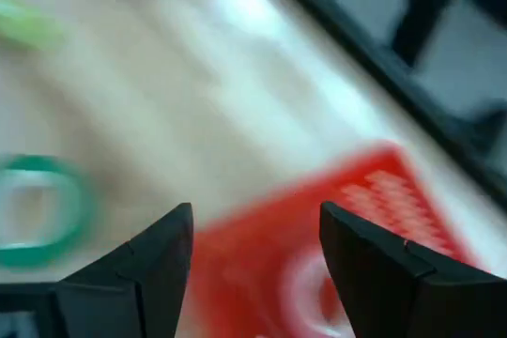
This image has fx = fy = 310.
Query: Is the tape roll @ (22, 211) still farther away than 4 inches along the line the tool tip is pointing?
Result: No
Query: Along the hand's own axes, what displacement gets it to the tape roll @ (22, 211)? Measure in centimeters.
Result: 13.6 centimeters left, 3.2 centimeters down, 6.3 centimeters forward
